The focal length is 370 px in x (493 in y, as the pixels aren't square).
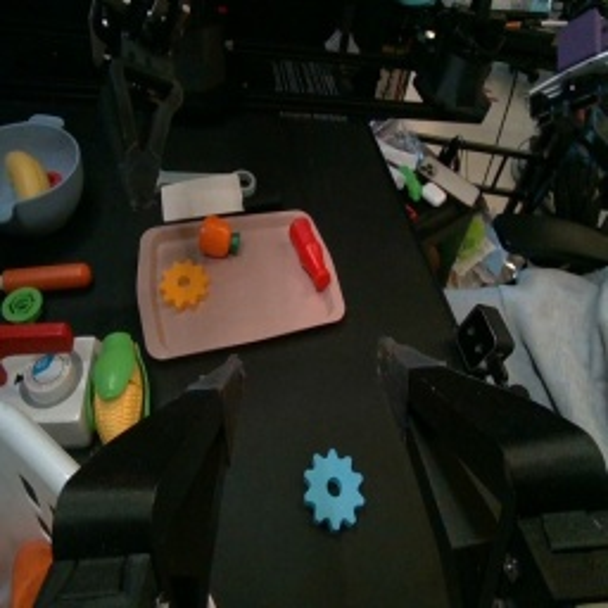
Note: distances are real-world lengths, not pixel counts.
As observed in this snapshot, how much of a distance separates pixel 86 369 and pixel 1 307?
139mm

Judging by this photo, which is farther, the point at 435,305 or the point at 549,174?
the point at 549,174

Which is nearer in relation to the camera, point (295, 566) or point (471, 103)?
point (295, 566)

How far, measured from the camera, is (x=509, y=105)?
7.360 feet

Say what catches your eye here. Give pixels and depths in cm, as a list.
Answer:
- pink tray (257, 321): 42.1 cm
- blue gear (336, 492): 33.0 cm
- yellow gear (186, 283): 43.4 cm

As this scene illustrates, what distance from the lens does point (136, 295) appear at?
41.9 cm

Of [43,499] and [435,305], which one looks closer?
[43,499]

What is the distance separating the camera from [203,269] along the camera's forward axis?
446mm

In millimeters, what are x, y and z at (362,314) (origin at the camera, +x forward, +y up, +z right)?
(451, -7, 69)

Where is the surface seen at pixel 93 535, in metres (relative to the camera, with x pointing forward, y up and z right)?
(0.069, -0.032, -0.039)

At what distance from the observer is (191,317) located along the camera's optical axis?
41.2 cm

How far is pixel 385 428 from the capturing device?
37.4 cm

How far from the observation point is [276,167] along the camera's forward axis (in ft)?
1.917

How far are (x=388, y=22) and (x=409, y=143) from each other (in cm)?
26.8

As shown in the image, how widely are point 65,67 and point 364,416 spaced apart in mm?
682

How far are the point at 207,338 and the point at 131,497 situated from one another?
1.107ft

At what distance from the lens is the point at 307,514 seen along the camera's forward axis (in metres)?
0.320

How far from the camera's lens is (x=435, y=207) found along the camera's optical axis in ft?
3.181
